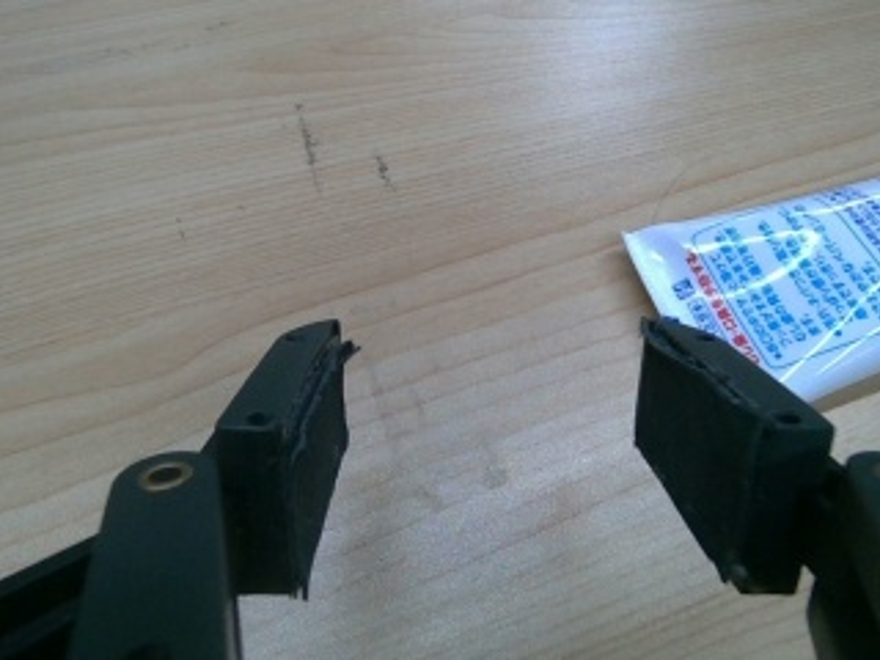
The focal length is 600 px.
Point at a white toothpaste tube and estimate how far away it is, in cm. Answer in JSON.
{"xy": [842, 279], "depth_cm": 14.2}
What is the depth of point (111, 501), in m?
0.063
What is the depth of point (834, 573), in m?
0.067
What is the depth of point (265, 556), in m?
0.072
